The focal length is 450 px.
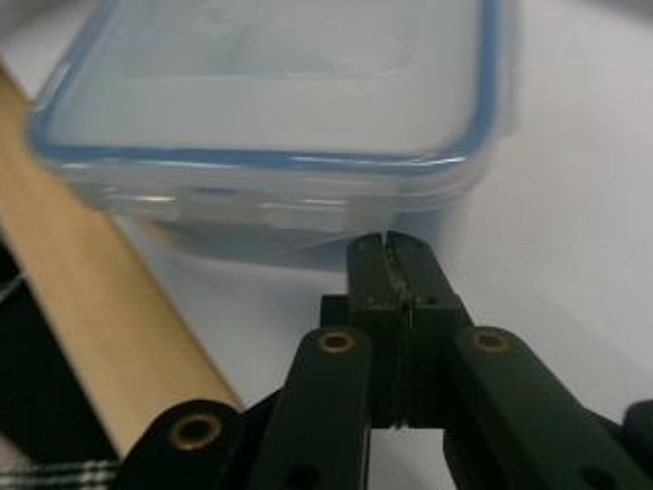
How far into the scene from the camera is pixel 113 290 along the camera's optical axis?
0.179 m

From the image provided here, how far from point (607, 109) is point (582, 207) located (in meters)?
0.046

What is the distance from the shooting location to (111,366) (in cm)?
16.4

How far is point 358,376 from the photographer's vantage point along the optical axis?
0.209 feet

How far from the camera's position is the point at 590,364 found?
0.128m

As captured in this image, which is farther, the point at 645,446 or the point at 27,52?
the point at 27,52

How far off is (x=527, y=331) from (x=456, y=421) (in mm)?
77

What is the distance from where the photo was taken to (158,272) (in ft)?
0.579

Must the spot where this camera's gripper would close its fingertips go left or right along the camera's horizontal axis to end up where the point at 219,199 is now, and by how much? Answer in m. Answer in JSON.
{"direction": "left", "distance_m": 0.045}

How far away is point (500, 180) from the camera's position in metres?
0.162

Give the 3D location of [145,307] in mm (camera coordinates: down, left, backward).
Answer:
(24, 69, -172)

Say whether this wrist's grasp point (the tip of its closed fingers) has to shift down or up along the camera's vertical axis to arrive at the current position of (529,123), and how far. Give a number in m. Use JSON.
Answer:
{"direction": "up", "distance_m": 0.054}

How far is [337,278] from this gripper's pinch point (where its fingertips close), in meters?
0.049

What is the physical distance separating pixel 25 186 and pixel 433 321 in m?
0.235

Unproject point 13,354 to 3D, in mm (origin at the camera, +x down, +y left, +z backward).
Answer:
(51, 146, -213)

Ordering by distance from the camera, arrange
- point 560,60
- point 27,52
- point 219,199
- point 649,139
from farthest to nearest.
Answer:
point 27,52 → point 560,60 → point 649,139 → point 219,199

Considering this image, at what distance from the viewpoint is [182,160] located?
0.114 metres

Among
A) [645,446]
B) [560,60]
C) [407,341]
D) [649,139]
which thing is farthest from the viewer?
[560,60]

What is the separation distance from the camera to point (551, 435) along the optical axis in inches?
1.98

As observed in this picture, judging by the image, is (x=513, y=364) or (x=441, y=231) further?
(x=441, y=231)

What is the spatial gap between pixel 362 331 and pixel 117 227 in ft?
0.502

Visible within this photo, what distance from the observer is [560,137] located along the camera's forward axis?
0.540 ft

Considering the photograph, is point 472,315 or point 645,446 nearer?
point 645,446

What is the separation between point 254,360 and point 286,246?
0.137 ft

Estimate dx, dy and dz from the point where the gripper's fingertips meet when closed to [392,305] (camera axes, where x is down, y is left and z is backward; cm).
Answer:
(0.5, 0.2, 3.2)

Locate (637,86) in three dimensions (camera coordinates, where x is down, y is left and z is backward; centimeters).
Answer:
(-6.2, -12.2, -16.8)

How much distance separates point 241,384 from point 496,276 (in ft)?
0.305
